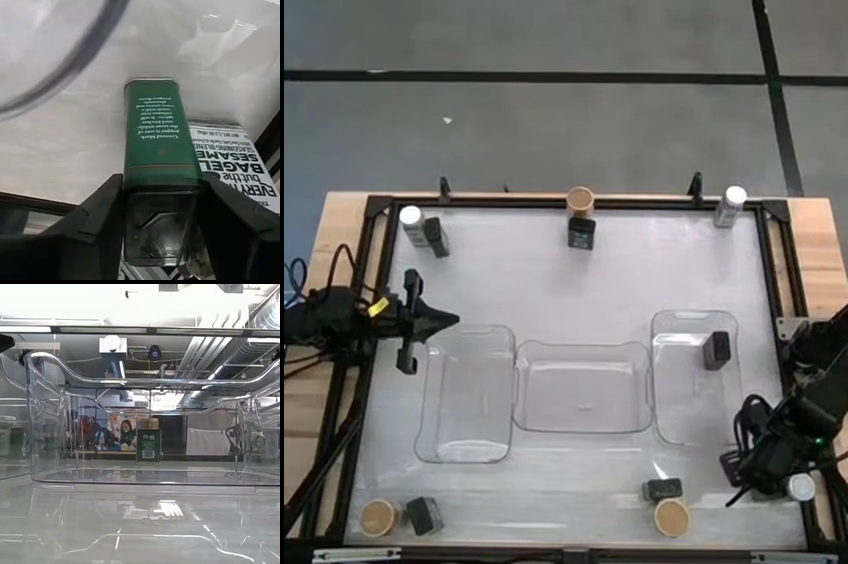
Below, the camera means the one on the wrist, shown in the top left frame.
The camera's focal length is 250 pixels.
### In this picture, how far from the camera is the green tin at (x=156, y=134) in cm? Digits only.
10.9

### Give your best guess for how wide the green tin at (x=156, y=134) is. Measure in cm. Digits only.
2.8

